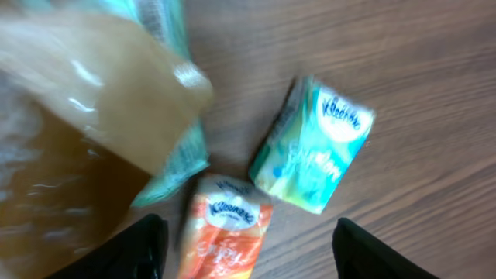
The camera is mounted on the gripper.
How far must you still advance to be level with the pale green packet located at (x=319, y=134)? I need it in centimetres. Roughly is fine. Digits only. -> 6
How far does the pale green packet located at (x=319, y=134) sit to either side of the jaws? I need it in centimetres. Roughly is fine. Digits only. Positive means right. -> 4
